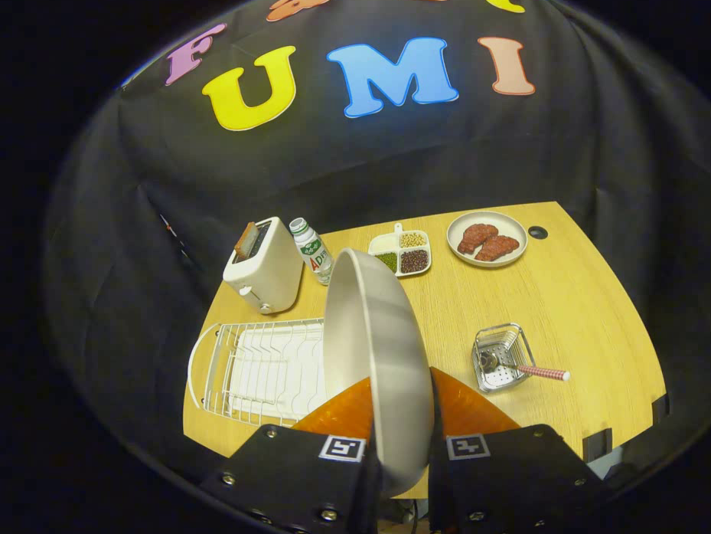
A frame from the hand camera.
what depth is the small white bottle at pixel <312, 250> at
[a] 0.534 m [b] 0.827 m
[a] 0.534 m

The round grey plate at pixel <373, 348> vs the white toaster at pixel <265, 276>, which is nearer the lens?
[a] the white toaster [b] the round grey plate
[b] the round grey plate

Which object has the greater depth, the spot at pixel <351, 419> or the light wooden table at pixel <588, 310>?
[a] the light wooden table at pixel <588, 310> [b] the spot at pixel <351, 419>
[a] the light wooden table at pixel <588, 310>

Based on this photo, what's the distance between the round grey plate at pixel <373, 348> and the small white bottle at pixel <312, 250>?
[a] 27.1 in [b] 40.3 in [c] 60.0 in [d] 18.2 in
[d] 18.2 in

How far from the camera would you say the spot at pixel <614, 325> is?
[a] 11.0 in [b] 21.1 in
[a] 11.0 in

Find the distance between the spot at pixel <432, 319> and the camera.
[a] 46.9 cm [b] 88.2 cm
[a] 46.9 cm

